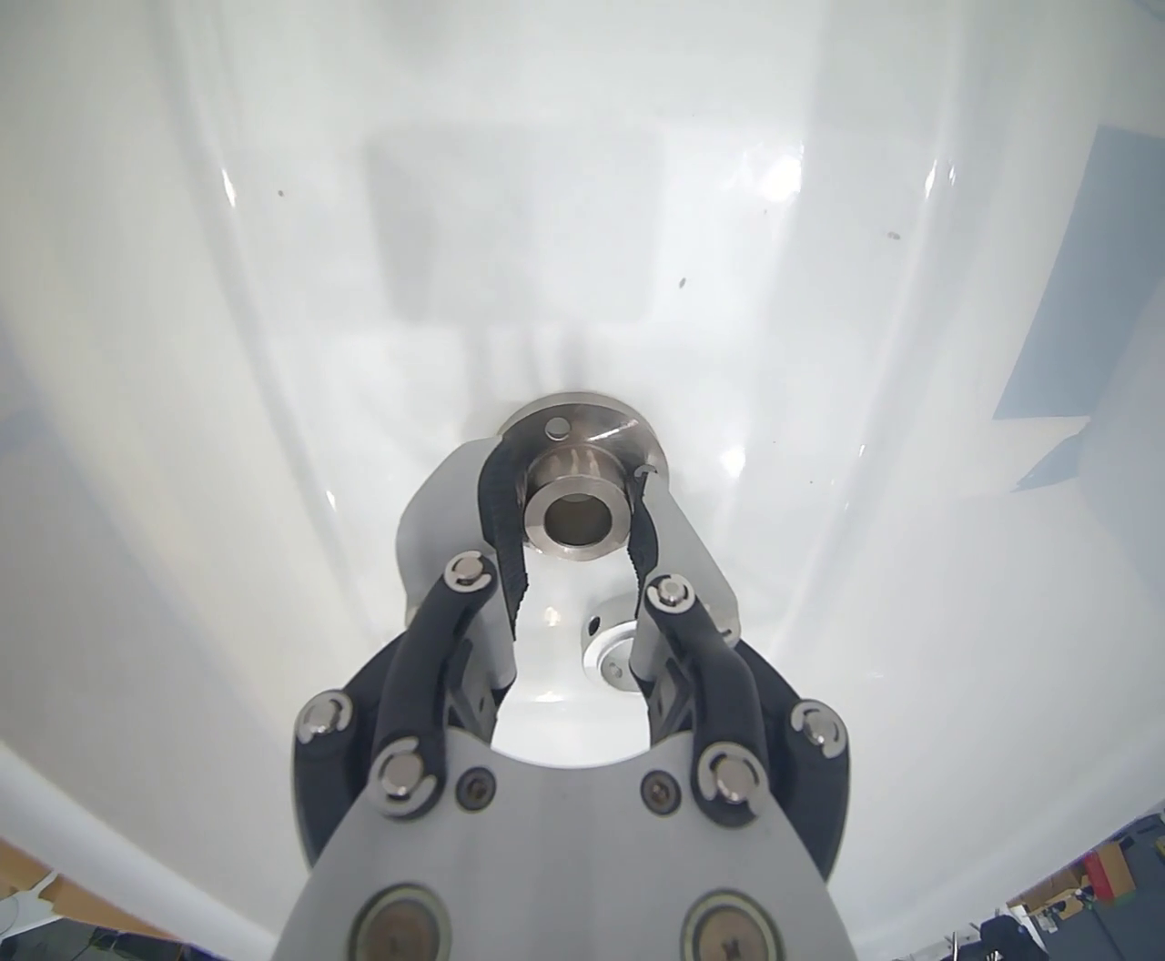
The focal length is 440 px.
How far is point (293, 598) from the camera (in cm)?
16.3
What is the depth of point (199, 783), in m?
0.236
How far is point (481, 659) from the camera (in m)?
0.082
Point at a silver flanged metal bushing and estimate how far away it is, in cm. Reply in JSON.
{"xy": [580, 449], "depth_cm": 12.4}
